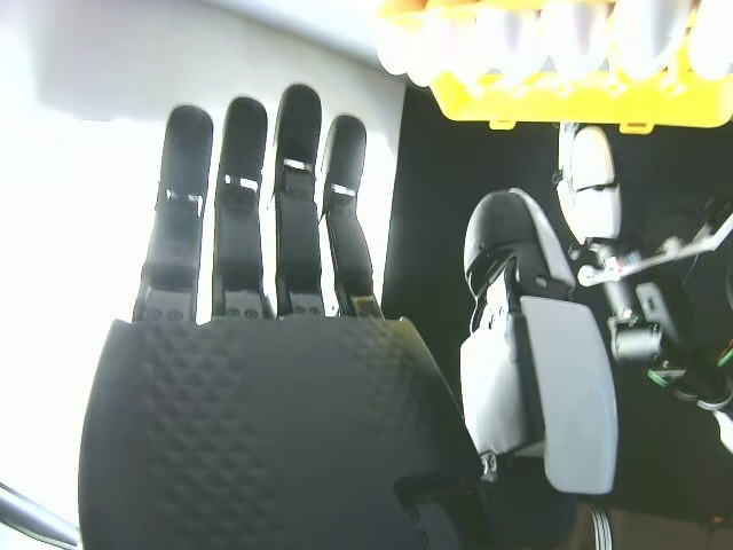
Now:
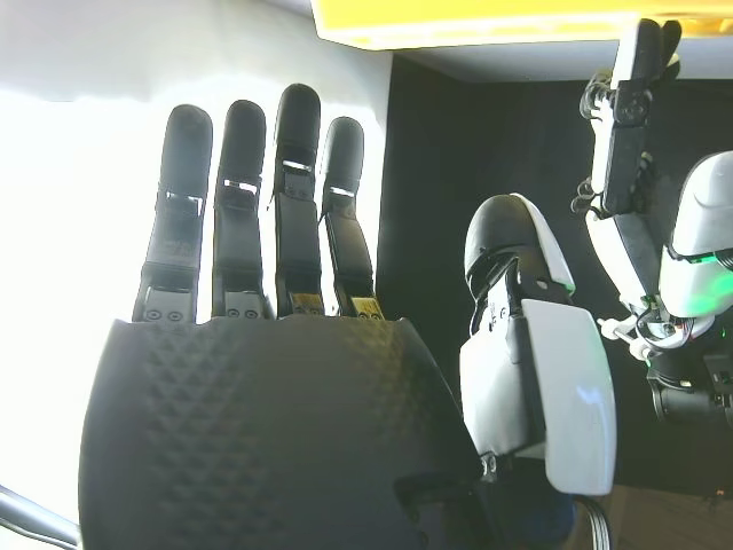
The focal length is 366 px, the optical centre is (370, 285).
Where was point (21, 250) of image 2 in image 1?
[42, 261]
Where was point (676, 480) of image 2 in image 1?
[673, 505]
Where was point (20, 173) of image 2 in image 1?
[46, 187]
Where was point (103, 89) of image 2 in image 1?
[130, 109]
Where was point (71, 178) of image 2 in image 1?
[95, 192]
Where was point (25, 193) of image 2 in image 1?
[50, 206]
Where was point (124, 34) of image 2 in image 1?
[152, 57]
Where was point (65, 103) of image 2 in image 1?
[93, 121]
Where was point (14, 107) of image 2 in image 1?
[45, 123]
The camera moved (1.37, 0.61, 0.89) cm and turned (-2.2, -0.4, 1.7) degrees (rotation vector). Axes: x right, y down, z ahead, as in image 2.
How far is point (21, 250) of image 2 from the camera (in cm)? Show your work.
Same point in image 1: (42, 261)
Lens distortion: too large to triangulate
Depth ≈ 28.7 cm
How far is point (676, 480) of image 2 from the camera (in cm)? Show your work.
Same point in image 1: (673, 505)
Lens distortion: too large to triangulate
Depth ≈ 93.3 cm
